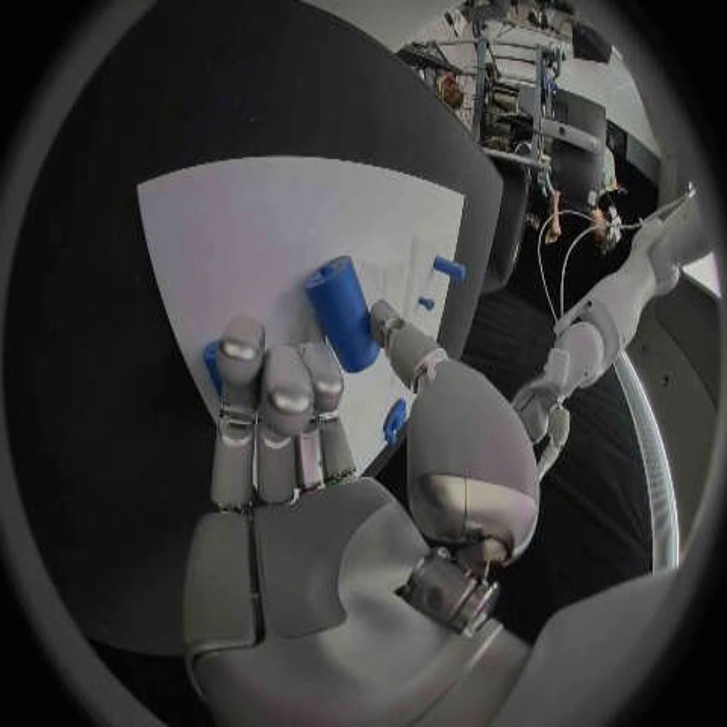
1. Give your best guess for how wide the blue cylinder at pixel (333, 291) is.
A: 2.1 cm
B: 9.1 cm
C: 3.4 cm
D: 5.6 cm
C
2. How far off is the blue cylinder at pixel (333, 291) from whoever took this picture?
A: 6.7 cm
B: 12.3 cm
B
